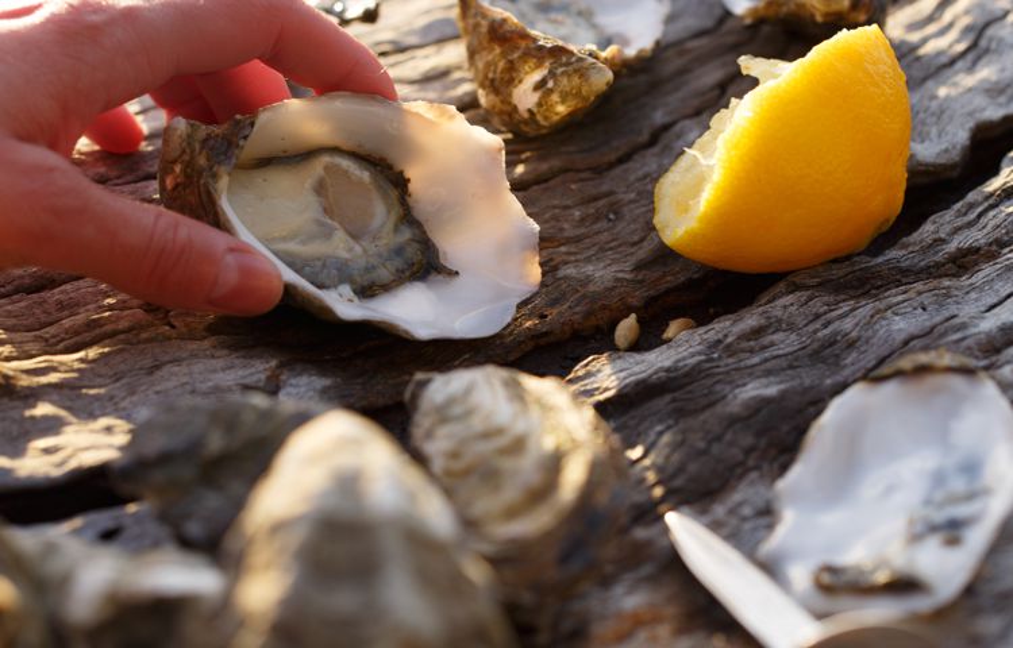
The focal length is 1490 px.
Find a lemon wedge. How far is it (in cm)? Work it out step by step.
Position in the image: (794, 161)
Opposite edges: (684, 255), (902, 72)
Span in pixels = √((902 − 684)² + (255 − 72)²) = 285 px
Actual span ≈ 7.1 cm
Depth = focal length × actual span / span in pixels = 1490 × 7.1 / 285 = 37.1 cm
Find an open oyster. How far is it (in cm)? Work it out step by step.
Position in the image: (365, 209)
Opposite edges: (165, 139), (538, 269)
Span in pixels = √((538 − 165)² + (269 − 139)²) = 395 px
Actual span ≈ 10.3 cm
Depth = focal length × actual span / span in pixels = 1490 × 10.3 / 395 = 38.9 cm
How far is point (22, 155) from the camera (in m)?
0.340
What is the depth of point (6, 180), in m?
0.337
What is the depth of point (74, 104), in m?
0.361
